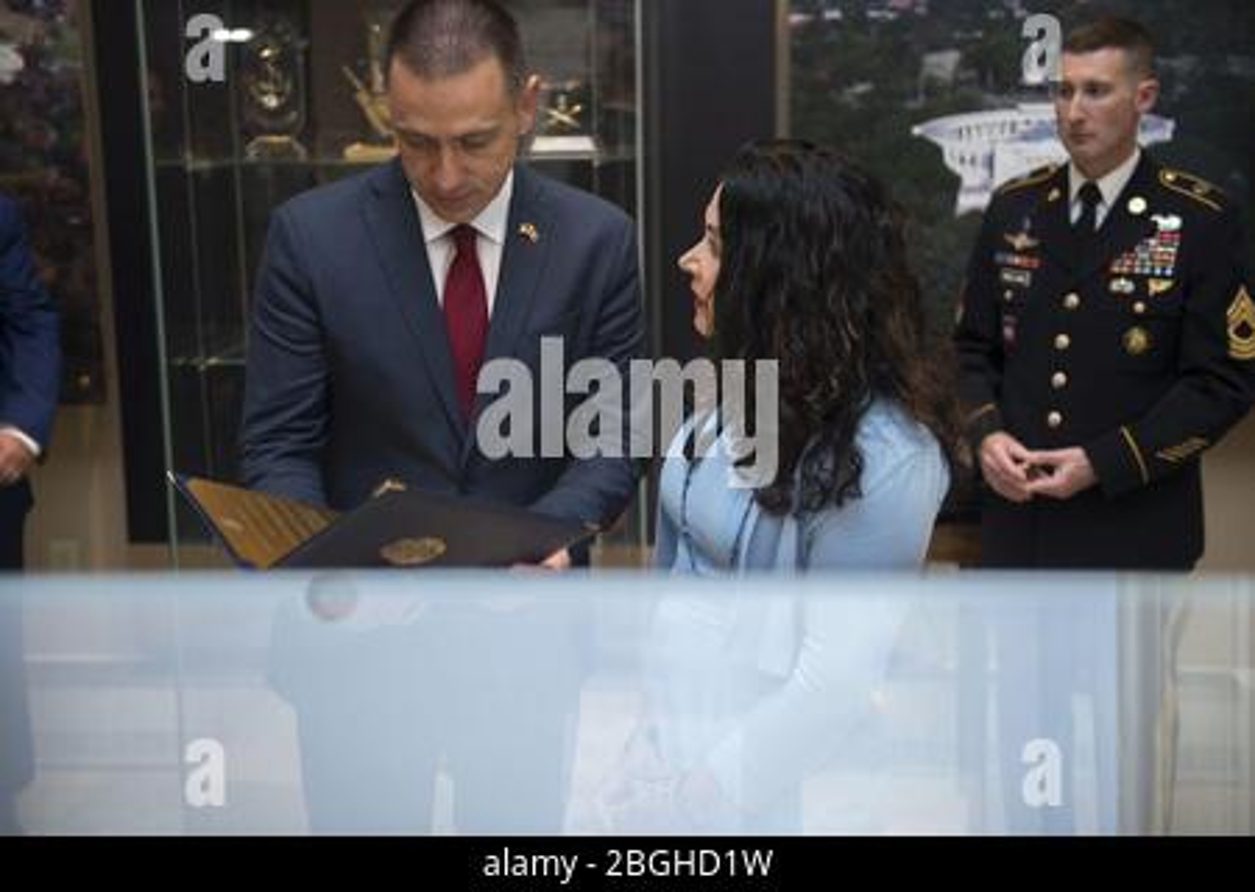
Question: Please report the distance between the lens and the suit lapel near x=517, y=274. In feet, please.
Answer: 9.7 feet

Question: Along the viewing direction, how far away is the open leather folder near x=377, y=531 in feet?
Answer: 7.7 feet

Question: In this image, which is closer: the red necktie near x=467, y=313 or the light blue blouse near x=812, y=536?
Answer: The light blue blouse

